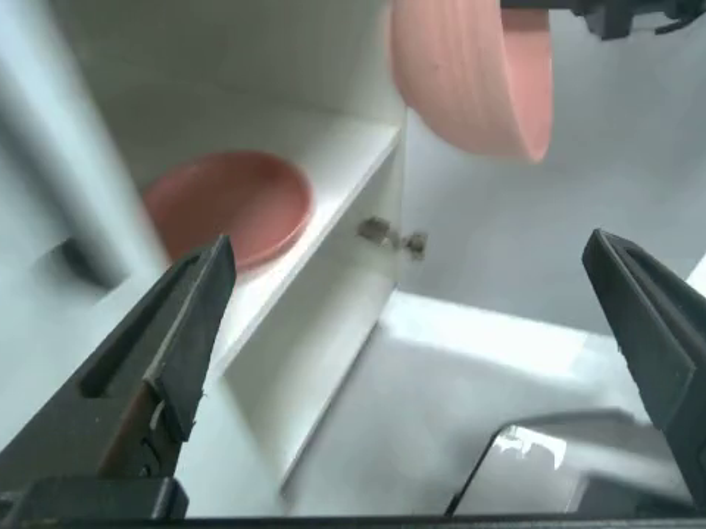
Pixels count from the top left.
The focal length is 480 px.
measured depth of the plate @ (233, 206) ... 46.9 centimeters.
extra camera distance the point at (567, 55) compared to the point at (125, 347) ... 39.0 centimeters.
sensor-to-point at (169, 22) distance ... 64.2 centimeters.
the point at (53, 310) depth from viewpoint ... 22.6 centimeters.
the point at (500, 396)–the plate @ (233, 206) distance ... 59.2 centimeters.
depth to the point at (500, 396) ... 82.7 centimeters.
